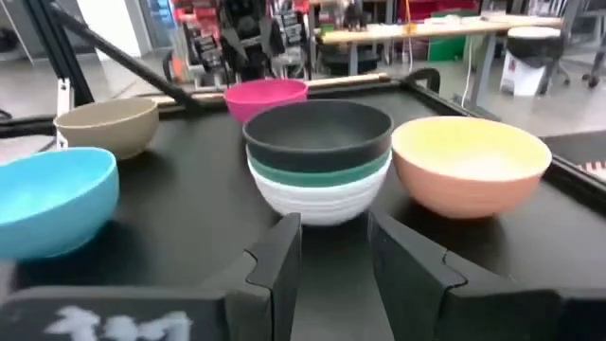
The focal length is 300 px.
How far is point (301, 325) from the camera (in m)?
0.239
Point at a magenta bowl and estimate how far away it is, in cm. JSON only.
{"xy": [242, 103], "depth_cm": 48.9}
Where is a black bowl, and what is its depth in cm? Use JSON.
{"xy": [312, 136], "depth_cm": 38.3}
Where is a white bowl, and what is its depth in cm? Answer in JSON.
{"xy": [327, 205], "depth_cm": 27.4}
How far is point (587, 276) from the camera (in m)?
0.257
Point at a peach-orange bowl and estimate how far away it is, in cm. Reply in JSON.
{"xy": [472, 162], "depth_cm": 37.2}
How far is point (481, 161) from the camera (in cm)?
36.4
